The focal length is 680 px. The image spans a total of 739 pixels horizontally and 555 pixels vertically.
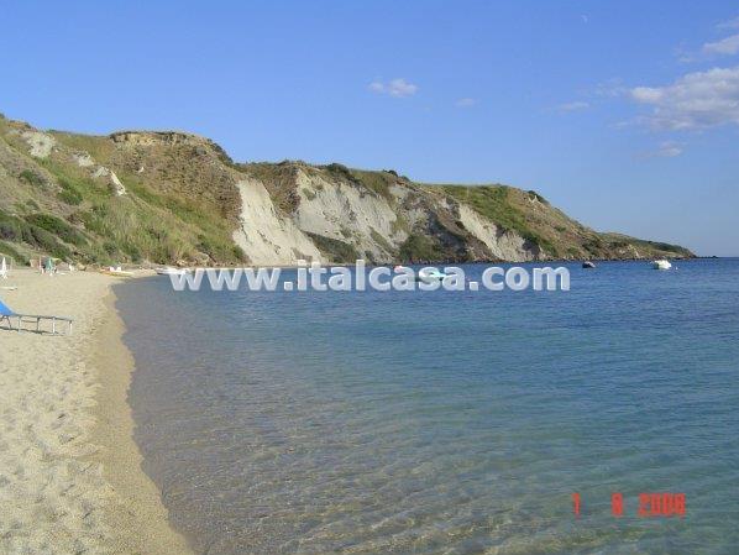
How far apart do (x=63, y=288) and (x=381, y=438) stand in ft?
88.2

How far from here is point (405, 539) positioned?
5675mm

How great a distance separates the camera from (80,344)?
1556 centimetres

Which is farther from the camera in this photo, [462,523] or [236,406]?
[236,406]

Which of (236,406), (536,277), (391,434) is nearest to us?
(391,434)

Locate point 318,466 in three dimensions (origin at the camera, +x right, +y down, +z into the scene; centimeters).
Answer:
(-57, 212, 760)

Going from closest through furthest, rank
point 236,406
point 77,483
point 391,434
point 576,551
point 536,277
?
1. point 576,551
2. point 77,483
3. point 391,434
4. point 236,406
5. point 536,277

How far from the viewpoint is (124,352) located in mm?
15538

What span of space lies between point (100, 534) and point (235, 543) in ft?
3.61

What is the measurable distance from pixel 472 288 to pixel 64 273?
2635cm

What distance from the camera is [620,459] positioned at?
25.2ft

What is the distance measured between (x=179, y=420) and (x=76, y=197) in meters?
62.2

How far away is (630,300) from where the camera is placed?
34.5 m

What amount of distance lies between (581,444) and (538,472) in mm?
1263

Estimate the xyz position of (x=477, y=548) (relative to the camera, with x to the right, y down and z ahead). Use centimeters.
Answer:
(88, 220, 552)

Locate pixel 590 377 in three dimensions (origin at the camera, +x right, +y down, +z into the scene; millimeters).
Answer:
(4121, 1871, 12668)

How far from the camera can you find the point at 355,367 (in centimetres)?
1393

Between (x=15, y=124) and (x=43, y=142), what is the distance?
12.2 feet

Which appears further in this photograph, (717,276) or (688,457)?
(717,276)

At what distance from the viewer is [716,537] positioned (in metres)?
5.69

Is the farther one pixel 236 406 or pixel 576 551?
pixel 236 406

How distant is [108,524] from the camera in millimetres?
5797

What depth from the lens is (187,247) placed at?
75794mm
